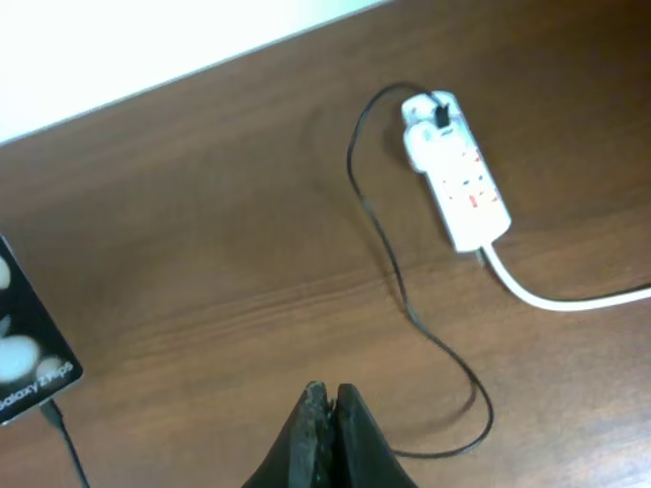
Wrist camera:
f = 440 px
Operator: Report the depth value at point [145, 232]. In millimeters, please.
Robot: 601 millimeters
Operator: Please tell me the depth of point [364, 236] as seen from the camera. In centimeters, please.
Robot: 53.3 centimeters
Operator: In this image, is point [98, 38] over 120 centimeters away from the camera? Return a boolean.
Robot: false
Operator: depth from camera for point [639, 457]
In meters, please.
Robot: 0.399 meters
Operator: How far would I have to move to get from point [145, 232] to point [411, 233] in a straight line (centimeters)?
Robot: 35.5 centimeters
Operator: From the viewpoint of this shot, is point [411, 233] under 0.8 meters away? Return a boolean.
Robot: true
